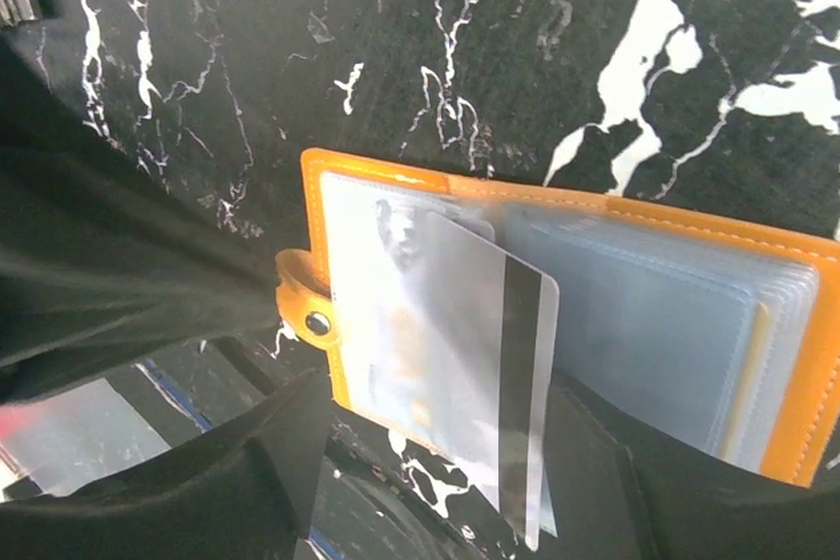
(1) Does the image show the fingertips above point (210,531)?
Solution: yes
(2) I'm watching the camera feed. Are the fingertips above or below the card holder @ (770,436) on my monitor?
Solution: above
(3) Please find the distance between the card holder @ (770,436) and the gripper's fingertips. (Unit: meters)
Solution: 0.083
